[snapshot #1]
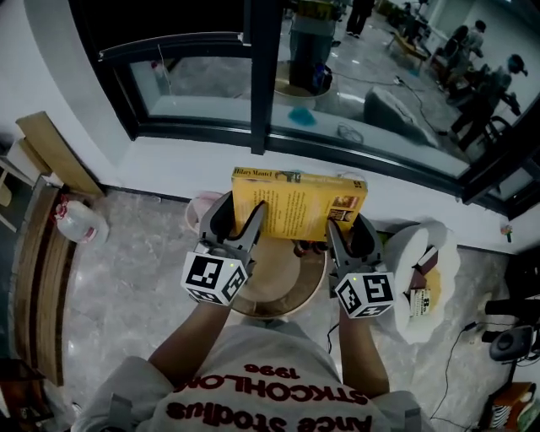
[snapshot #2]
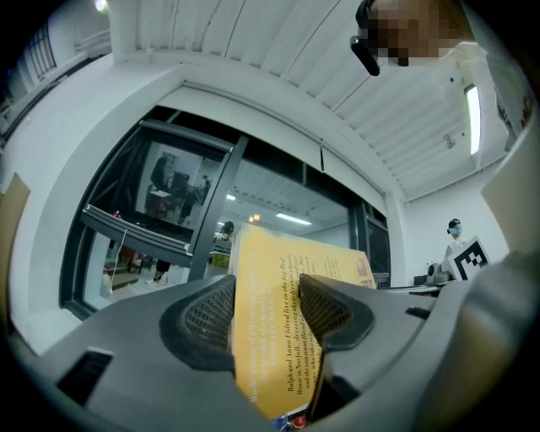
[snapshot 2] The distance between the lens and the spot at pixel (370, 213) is 1.72 m.
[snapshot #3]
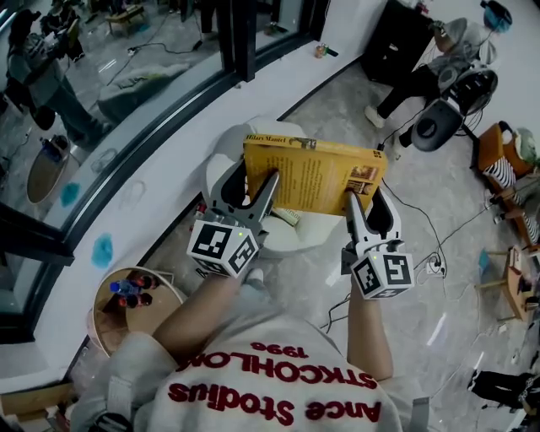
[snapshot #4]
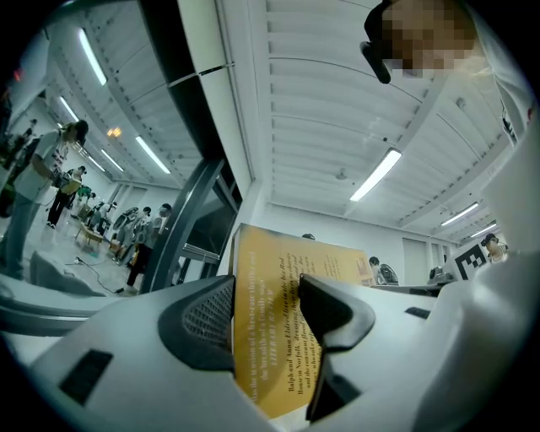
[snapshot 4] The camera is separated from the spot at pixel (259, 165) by 2.01 m.
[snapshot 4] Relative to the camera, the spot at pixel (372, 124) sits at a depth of 1.19 m.
